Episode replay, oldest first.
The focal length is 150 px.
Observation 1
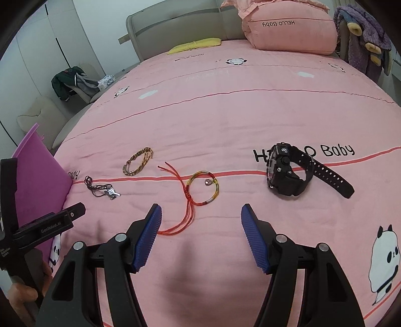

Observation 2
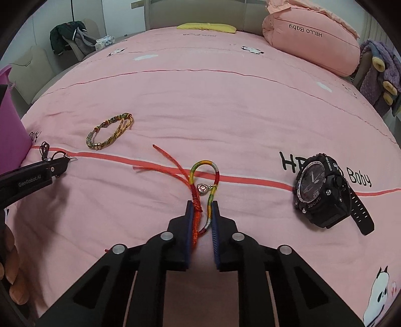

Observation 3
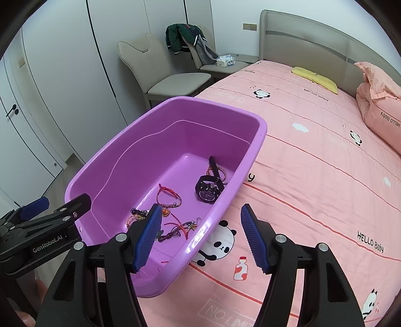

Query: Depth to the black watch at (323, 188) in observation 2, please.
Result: 8.9 cm
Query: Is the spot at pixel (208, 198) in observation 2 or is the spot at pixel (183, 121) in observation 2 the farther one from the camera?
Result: the spot at pixel (183, 121) in observation 2
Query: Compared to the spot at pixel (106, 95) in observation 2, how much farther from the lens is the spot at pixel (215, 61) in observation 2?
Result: 9.3 cm
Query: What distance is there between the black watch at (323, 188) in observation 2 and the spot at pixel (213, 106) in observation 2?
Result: 16.2 cm
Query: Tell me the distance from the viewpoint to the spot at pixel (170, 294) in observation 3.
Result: 24.5 cm
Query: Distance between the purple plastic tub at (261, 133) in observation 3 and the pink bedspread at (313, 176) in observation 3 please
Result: 30.1 cm
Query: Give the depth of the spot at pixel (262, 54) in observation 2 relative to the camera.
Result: 42.4 cm
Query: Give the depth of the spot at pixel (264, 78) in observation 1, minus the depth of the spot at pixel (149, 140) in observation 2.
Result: 22.9 cm
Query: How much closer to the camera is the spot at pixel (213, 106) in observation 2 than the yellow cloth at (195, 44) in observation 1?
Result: 80.2 cm
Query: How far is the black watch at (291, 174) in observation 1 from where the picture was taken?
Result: 14.3 cm
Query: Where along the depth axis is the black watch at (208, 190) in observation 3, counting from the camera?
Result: 34.7 cm
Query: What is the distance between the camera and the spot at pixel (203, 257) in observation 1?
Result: 14.6 cm
